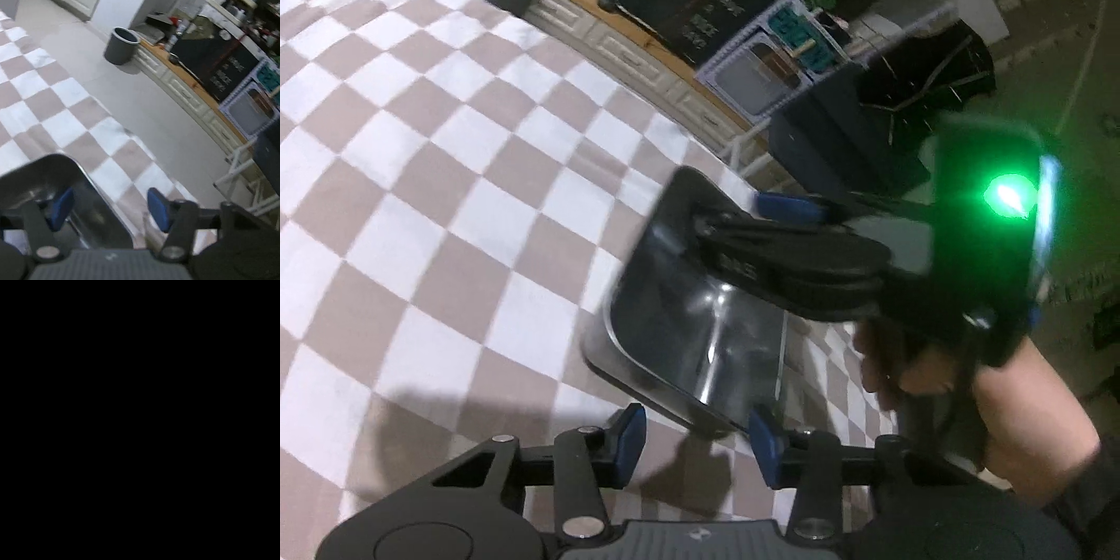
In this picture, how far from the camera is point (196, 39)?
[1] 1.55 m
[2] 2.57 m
[1] 1.55 m
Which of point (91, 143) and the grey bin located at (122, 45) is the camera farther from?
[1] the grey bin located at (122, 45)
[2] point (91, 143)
[1] the grey bin located at (122, 45)
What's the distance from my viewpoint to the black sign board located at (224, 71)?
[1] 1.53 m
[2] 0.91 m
[1] 1.53 m
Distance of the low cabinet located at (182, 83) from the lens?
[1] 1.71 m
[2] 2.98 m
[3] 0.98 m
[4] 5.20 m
[1] 1.71 m
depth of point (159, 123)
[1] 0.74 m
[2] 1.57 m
[2] 1.57 m
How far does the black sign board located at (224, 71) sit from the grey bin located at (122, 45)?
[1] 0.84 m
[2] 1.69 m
[1] 0.84 m
